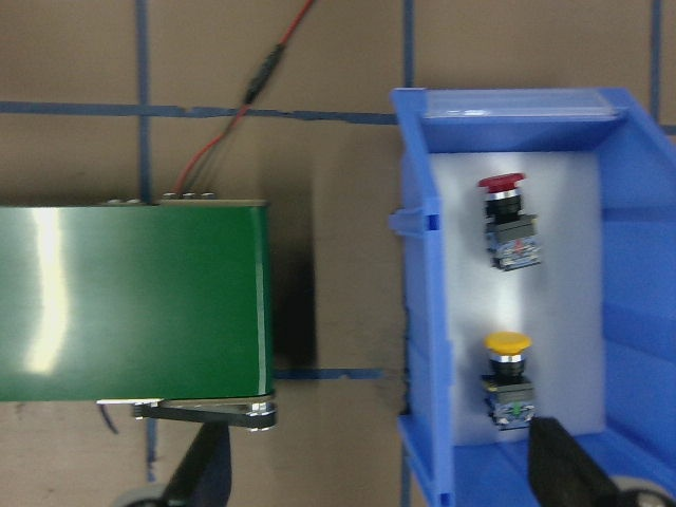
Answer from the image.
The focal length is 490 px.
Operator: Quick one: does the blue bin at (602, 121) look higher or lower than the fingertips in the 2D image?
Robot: Higher
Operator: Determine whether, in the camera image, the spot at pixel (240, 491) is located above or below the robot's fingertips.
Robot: Below
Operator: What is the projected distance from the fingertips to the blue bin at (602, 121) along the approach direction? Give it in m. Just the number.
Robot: 0.261
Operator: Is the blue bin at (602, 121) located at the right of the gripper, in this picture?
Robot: Yes
